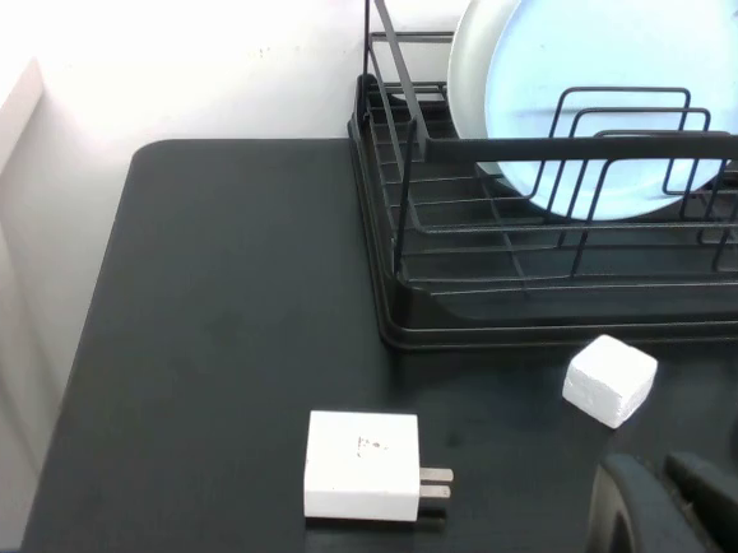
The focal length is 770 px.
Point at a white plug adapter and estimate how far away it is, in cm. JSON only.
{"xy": [365, 474], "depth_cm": 34.4}
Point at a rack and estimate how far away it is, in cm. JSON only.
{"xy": [476, 268], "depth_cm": 49.0}
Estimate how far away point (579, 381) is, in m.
0.412
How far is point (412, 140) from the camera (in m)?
0.397
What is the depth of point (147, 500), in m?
0.363
